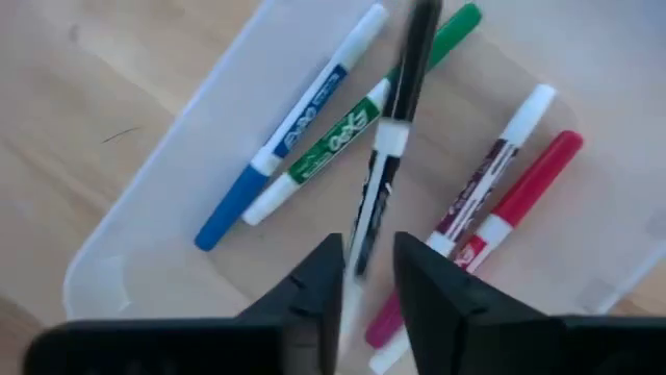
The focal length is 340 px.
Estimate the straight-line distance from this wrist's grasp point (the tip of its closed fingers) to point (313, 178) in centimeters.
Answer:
5.8

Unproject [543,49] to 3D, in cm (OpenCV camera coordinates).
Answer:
(8.6, -5.8, 14.1)

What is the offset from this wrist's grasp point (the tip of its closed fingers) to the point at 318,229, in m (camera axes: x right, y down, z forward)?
(-0.021, 0.002, 0.051)

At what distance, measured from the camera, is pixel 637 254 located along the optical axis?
14.7cm

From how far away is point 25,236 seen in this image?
0.176 m

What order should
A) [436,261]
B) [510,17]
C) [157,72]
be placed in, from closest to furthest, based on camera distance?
[436,261], [510,17], [157,72]

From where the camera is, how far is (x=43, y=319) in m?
0.178

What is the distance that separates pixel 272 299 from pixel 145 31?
161mm

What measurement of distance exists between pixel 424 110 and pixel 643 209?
10.5 centimetres

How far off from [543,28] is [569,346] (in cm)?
14.8

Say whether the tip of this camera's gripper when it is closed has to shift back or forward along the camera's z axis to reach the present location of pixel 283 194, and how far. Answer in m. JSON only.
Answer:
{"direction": "forward", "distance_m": 0.041}

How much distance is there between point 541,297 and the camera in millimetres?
152

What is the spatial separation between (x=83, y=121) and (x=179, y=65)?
2.32 inches

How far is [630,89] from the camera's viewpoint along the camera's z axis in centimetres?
14.3

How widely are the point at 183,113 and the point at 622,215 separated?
20.8 cm

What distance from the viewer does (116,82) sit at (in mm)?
166

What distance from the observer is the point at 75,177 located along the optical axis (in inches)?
6.74

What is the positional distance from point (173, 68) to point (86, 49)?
4.7 centimetres

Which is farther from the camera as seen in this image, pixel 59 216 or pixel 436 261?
pixel 59 216

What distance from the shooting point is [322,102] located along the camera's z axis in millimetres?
145

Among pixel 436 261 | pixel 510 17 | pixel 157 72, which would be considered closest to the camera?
pixel 436 261

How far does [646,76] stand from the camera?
142mm

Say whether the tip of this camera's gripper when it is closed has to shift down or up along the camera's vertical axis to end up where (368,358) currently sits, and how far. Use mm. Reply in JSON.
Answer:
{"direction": "down", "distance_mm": 64}

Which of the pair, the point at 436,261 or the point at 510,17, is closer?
the point at 436,261

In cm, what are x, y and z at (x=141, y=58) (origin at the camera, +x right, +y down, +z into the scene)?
(-9.8, -6.3, 16.4)

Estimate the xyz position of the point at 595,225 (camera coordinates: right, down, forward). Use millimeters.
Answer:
(114, 17, 148)
